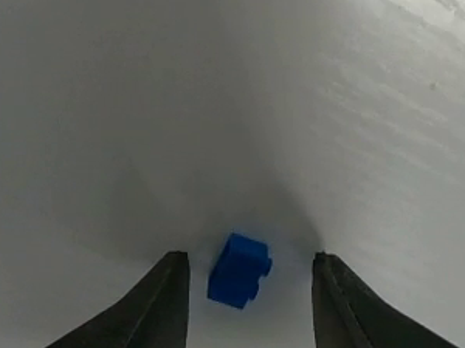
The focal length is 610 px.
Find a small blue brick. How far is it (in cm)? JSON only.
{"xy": [244, 260], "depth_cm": 14.8}
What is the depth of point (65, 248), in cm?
15.0
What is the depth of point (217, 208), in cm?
14.6
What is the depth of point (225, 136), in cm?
13.8
